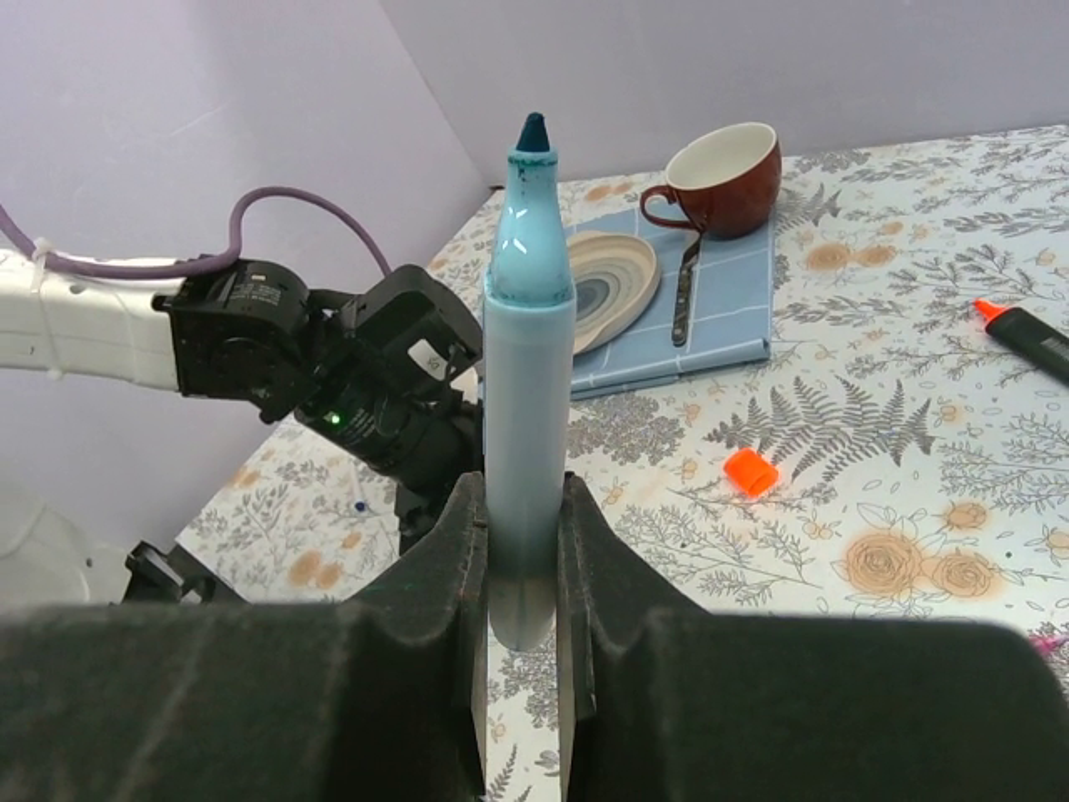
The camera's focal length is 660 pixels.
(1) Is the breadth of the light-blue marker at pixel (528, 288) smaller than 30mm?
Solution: Yep
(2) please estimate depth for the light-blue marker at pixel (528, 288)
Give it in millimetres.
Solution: About 94mm
